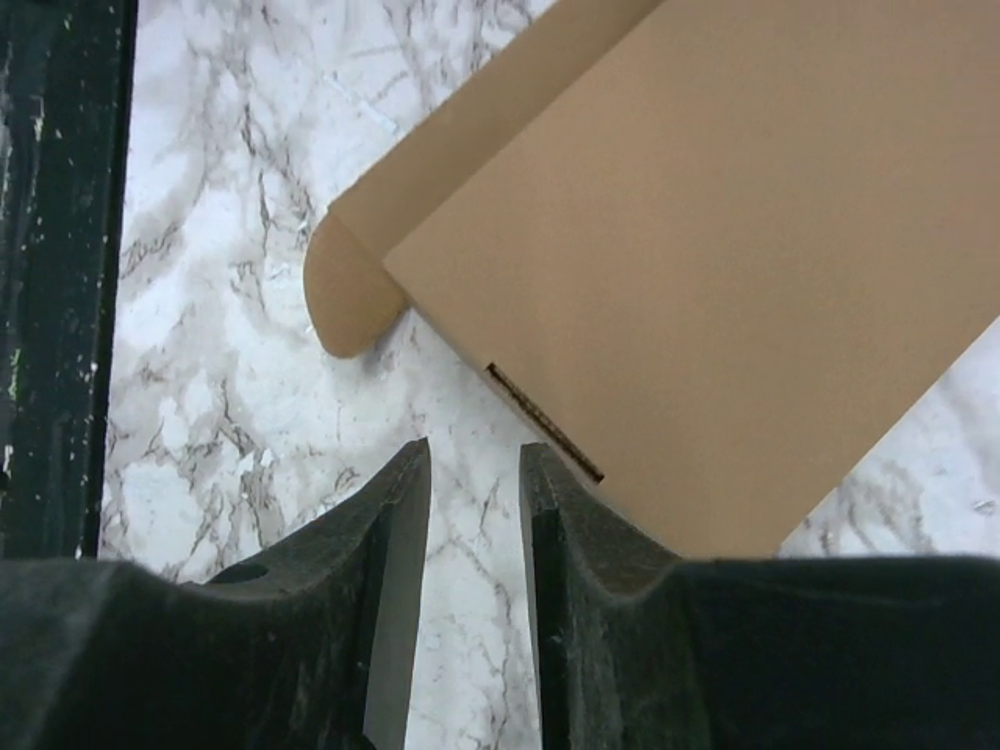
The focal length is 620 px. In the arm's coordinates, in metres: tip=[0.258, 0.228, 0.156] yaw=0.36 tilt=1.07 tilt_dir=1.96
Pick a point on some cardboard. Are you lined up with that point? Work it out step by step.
Cardboard: pixel (699, 225)
Spot straight below the gripper: (500, 473)
Error right in the picture ~ 0.080 m
Error up in the picture ~ 0.092 m
Picture right, in the arm's axes = (cos(yaw), sin(yaw)) = (cos(0.36), sin(0.36)) = (0.936, 0.352)
Picture up, in the arm's axes = (-sin(yaw), cos(yaw)) = (-0.352, 0.936)
Move = error right * picture right + error up * picture up = 0.080 * (0.936, 0.352) + 0.092 * (-0.352, 0.936) = (0.042, 0.114) m
Target = tip + move = (0.258, 0.228) + (0.042, 0.114) = (0.300, 0.342) m
Distance to move = sqrt(0.042**2 + 0.114**2) = 0.121 m
Lined up (within 0.02 m)? 0.121 >= 0.02, so no
